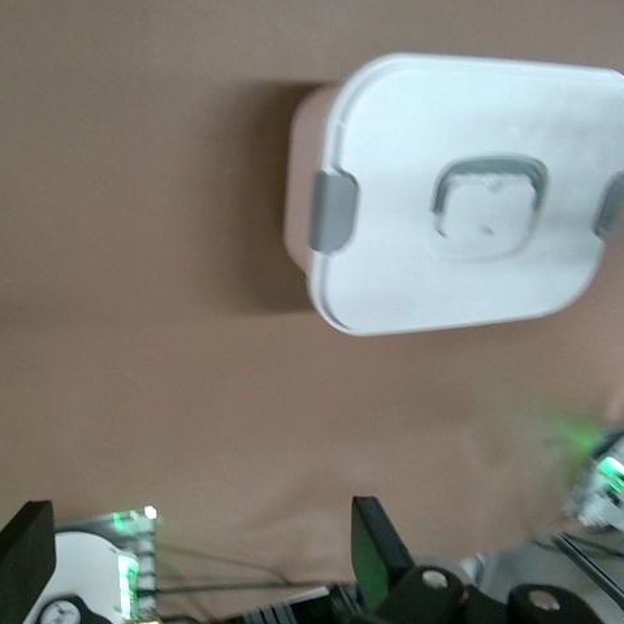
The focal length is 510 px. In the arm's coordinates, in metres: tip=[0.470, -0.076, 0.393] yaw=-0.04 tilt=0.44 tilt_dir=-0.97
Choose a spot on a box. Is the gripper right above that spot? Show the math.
Box: at (467, 117)
Going straight down, the gripper lands at: (118, 221)
Error right in the image ≈ 0.277 m
Error up in the image ≈ 0.097 m
Image right, in the arm's axes = (cos(yaw), sin(yaw)) = (cos(-0.04), sin(-0.04)) = (0.999, -0.040)
Image up, in the arm's axes = (-sin(yaw), cos(yaw)) = (0.040, 0.999)
Move = error right · image right + error up · image up = 0.277 · (0.999, -0.040) + 0.097 · (0.040, 0.999) = (0.281, 0.086) m
New position = tip + move = (0.470, -0.076) + (0.281, 0.086) = (0.751, 0.010) m
Distance to move = √(0.281² + 0.086²) = 0.294 m
Lined up (within 0.02 m)? 0.294 ≥ 0.02, so no
